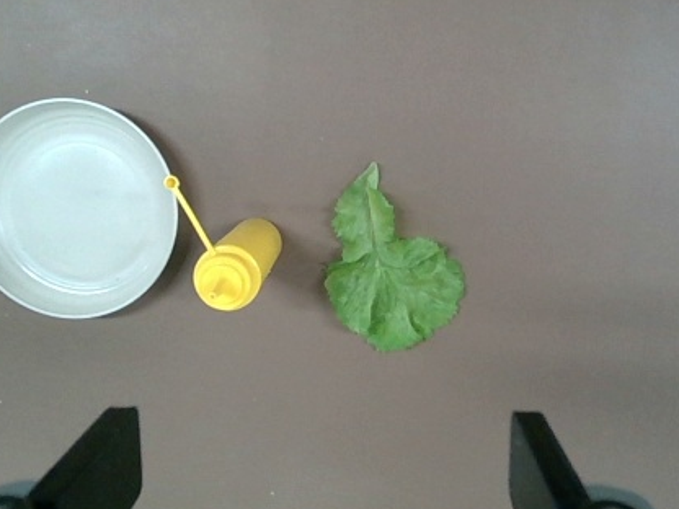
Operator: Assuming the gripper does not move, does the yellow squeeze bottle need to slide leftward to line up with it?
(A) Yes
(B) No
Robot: (B) No
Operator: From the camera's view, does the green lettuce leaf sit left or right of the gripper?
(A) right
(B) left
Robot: (A) right
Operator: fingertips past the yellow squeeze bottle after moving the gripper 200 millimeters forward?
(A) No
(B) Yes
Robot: (A) No
